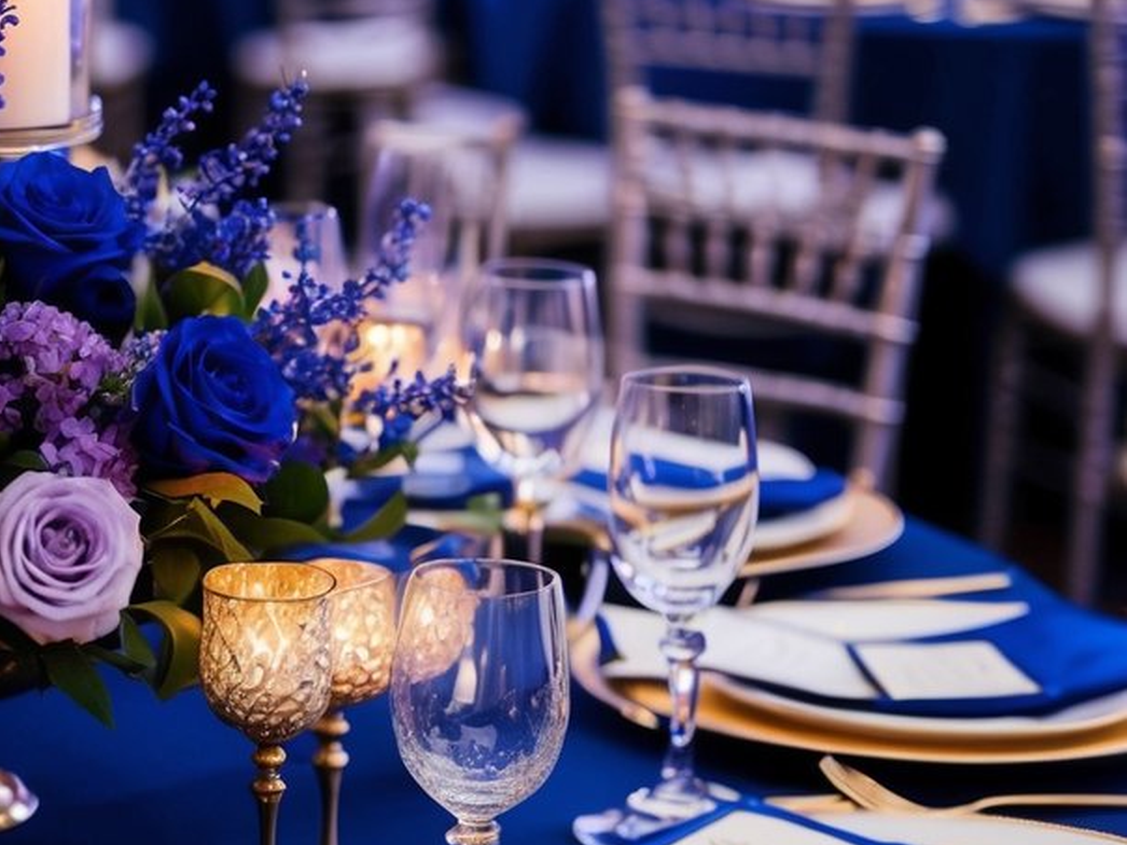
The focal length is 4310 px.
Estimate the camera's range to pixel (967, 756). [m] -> around 1.94 meters
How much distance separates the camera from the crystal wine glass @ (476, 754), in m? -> around 1.61 meters
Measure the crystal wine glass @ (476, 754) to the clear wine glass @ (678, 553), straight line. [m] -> around 0.27 meters
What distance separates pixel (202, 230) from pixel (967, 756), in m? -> around 0.42 meters
